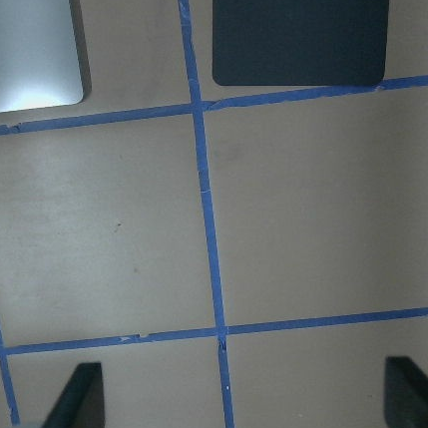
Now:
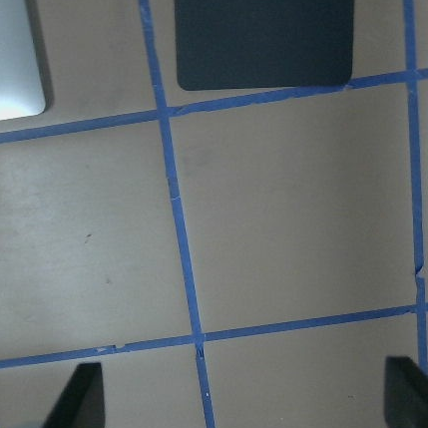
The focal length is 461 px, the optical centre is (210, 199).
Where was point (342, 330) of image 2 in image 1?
[364, 329]
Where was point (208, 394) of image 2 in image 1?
[228, 387]
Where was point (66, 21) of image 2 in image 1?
[107, 14]
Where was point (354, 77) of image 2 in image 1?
[386, 78]
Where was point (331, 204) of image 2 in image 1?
[359, 202]
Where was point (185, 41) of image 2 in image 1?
[222, 37]
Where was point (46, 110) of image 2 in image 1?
[83, 100]
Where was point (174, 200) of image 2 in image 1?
[203, 192]
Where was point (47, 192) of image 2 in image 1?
[80, 180]
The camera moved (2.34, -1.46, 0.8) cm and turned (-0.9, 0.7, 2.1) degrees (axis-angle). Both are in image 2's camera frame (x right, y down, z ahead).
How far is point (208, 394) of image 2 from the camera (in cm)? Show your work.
Match in image 1: (228, 387)
Lens distortion: small
Without the rotation = (228, 387) rotated by (0.9, -0.7, -2.1) degrees = (229, 378)
Parallax in x = 229 - 208 = 21 px
Pixels from centre = 229 - 210 = 19 px
Depth = (focal length * move right - pixels from centre * move ahead) / parallax = (461 * 2.34 - 19 * 0.8) / 21 = (1078.74 - 15.2) / 21 = 1063.54 / 21 = 50.6 cm
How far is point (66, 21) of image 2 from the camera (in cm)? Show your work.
Match in image 1: (107, 14)
Lens distortion: small
Without the rotation = (107, 14) rotated by (0.9, -0.7, -2.1) degrees = (93, 9)
Parallax in x = 93 - 66 = 27 px
Pixels from centre = 93 - 210 = -117 px
Depth = (focal length * move right - pixels from centre * move ahead) / parallax = (461 * 2.34 - (-117) * 0.8) / 27 = (1078.74 - (-93.6)) / 27 = 1172.34 / 27 = 43.4 cm
